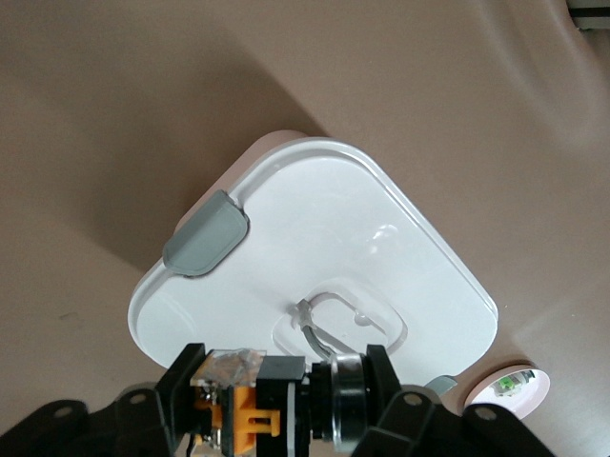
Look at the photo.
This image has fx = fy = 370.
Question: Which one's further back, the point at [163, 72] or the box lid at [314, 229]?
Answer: The point at [163, 72].

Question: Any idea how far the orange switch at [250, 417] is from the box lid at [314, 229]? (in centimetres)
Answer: 16.1 cm.

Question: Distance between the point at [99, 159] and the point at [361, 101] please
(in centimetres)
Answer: 26.9 cm.

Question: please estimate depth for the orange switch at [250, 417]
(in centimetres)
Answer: 12.3 cm.

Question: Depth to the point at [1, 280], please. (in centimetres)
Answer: 39.1 cm.

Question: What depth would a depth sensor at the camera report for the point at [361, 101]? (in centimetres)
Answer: 38.8 cm.

